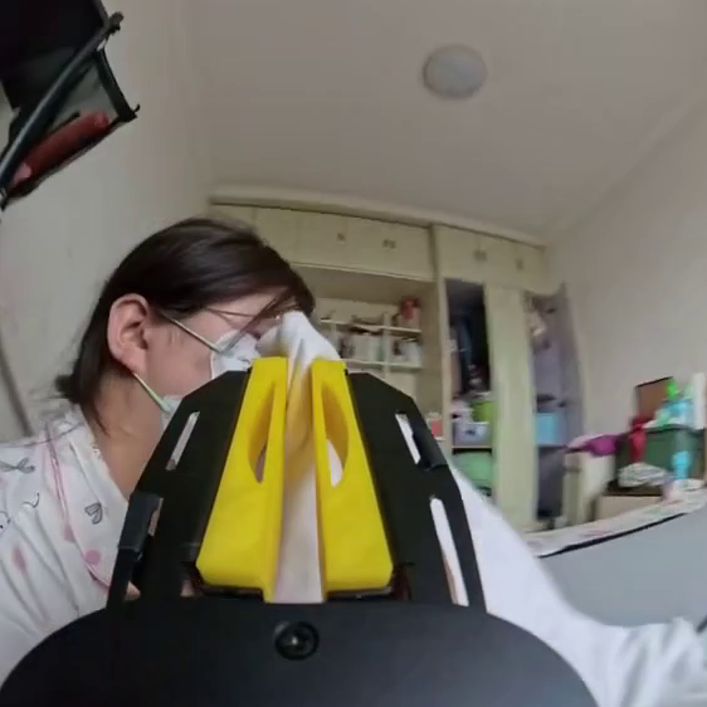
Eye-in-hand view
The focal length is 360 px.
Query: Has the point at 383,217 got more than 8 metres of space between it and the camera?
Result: No
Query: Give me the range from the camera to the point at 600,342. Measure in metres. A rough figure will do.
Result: 3.5 metres
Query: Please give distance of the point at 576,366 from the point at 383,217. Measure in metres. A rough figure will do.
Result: 2.8 metres
